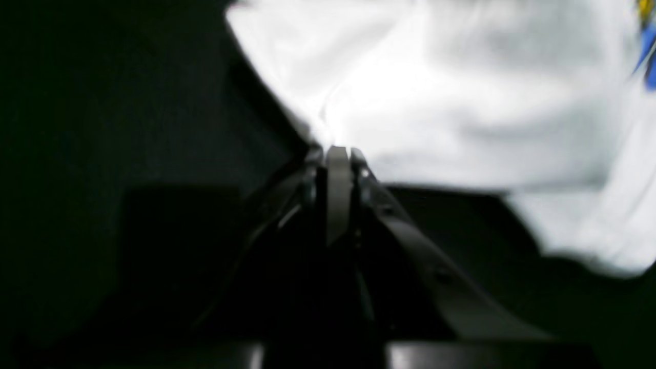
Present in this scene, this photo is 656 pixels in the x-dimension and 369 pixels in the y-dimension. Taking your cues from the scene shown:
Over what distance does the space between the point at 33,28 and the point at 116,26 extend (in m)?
0.029

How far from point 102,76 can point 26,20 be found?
0.121ft

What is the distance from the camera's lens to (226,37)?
127 millimetres

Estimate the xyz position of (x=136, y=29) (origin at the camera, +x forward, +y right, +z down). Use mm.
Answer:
(117, -84, -67)

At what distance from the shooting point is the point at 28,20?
10.7 centimetres

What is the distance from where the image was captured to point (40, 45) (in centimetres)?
10.6

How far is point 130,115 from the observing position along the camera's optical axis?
0.111 metres

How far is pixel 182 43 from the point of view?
121mm

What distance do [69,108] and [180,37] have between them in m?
0.052

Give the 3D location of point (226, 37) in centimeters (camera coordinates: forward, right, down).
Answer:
(12.7, -4.9, -6.9)

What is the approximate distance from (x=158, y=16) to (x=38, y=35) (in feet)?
0.148

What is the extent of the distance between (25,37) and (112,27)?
0.101 feet

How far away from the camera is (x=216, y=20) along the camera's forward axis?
0.127 m

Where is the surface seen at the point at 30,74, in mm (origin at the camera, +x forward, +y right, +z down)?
(104, -116, -43)

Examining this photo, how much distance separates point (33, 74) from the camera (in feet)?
0.342

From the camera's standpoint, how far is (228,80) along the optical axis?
0.123 metres

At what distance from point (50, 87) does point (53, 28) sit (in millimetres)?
26

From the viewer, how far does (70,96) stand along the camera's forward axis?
0.348 feet
